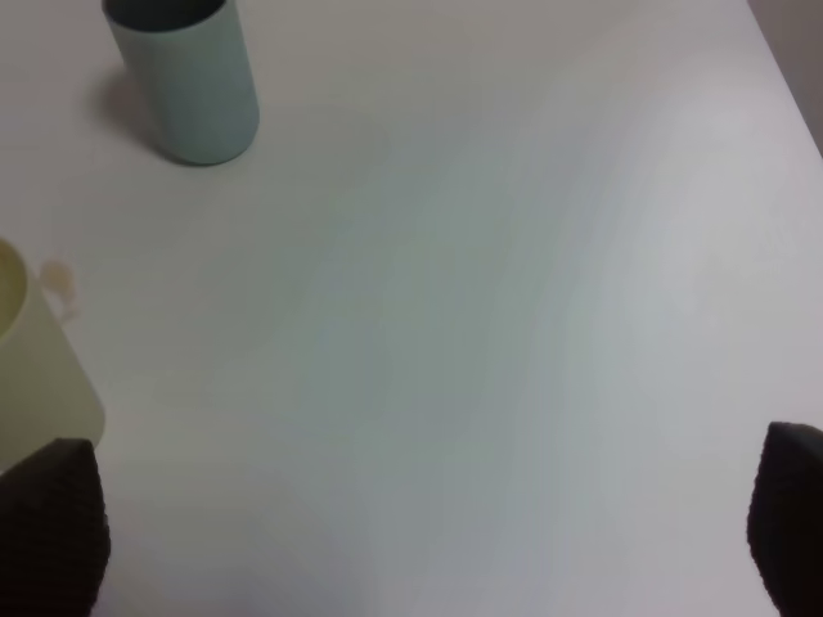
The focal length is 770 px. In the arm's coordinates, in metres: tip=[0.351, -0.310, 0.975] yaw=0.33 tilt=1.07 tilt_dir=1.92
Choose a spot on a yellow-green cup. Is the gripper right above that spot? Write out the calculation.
Yellow-green cup: at (32, 373)
Where the gripper would land: below the picture
Offset right in the picture ≈ -0.148 m
Offset up in the picture ≈ 0.115 m
Picture right, in the arm's axes = (cos(yaw), sin(yaw)) = (cos(0.33), sin(0.33)) = (0.946, 0.324)
Picture up, in the arm's axes = (-sin(yaw), cos(yaw)) = (-0.324, 0.946)
Move = offset right · picture right + offset up · picture up = -0.148 · (0.946, 0.324) + 0.115 · (-0.324, 0.946) = (-0.177, 0.061) m
Goal = tip + move = (0.351, -0.310) + (-0.177, 0.061) = (0.174, -0.249) m
Distance to move = √((-0.177)² + 0.061²) = 0.187 m
Lined up (within 0.02 m)? 0.187 ≥ 0.02, so no
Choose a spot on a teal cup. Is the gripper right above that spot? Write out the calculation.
Teal cup: at (187, 77)
Where the gripper would land: below the picture
Offset right in the picture ≈ -0.122 m
Offset up in the picture ≈ 0.301 m
Picture right, in the arm's axes = (cos(yaw), sin(yaw)) = (cos(0.33), sin(0.33)) = (0.946, 0.324)
Picture up, in the arm's axes = (-sin(yaw), cos(yaw)) = (-0.324, 0.946)
Move = offset right · picture right + offset up · picture up = -0.122 · (0.946, 0.324) + 0.301 · (-0.324, 0.946) = (-0.213, 0.245) m
Goal = tip + move = (0.351, -0.310) + (-0.213, 0.245) = (0.138, -0.065) m
Distance to move = √((-0.213)² + 0.245²) = 0.325 m
Lined up (within 0.02 m)? 0.325 ≥ 0.02, so no
